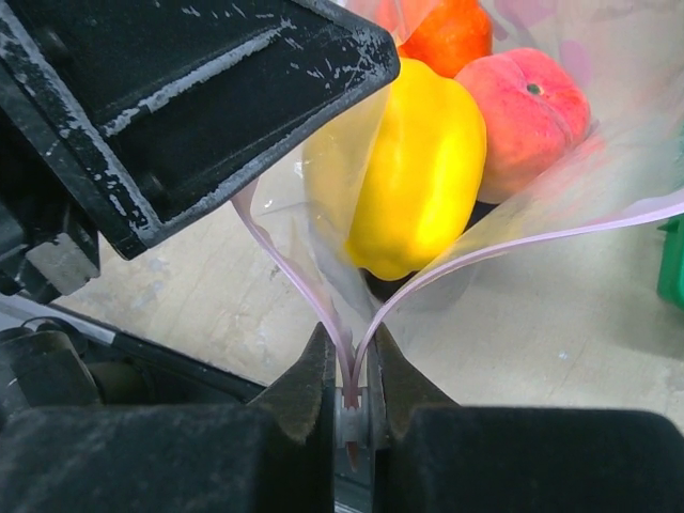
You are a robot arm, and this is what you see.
<question>How far into the scene is point x=358, y=90, counting from the camera?</question>
<answer>119 mm</answer>
<question>Where along the depth axis is point x=91, y=137, counting from the camera?</question>
<answer>86 mm</answer>
<question>How much distance separates the camera from point x=506, y=294?</question>
<answer>352 mm</answer>
<question>What's the length of the vector from point x=358, y=90 to point x=506, y=294?</question>
<answer>272 mm</answer>
